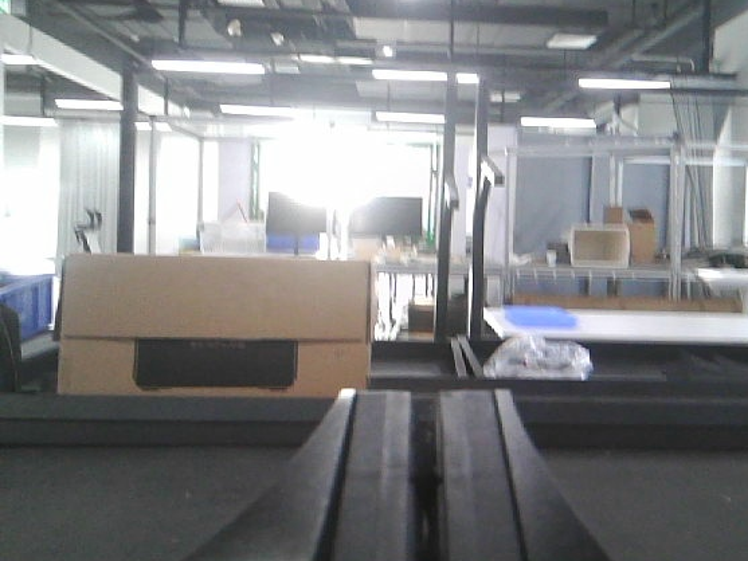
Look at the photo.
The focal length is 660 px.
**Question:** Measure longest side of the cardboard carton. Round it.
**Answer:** 48 cm.

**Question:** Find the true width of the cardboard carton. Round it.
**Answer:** 23 cm.

